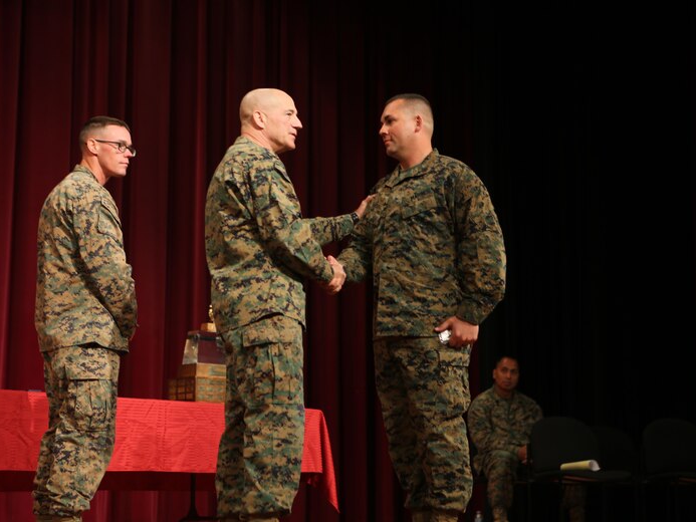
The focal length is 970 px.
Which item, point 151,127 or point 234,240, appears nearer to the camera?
point 234,240

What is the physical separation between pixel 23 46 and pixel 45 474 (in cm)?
338

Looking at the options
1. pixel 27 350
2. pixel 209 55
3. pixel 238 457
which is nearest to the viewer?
pixel 238 457

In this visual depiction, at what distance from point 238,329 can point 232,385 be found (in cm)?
19

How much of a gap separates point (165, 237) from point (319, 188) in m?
1.44

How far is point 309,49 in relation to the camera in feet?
24.6

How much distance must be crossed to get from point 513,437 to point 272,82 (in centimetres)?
330

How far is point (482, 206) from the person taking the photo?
3.47 m

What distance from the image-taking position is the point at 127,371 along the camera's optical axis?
6.27 meters

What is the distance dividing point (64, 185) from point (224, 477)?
1412mm

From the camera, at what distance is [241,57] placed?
7.09 metres

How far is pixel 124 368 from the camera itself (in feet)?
20.6

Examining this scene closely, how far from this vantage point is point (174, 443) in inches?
180

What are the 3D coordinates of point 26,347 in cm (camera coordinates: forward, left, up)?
(587, 193, -52)

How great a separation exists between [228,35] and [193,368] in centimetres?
307

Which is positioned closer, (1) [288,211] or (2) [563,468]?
(1) [288,211]

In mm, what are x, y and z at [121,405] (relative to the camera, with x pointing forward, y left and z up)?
(4418, 1028, -652)

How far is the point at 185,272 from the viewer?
6.61m

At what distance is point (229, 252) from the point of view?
3.23 metres

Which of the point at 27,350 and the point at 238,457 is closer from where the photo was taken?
the point at 238,457

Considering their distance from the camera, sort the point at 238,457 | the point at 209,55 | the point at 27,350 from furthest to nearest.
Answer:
1. the point at 209,55
2. the point at 27,350
3. the point at 238,457

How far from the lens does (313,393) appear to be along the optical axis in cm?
710

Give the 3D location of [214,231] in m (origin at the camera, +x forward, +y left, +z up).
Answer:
(3.28, 0.45, 0.10)
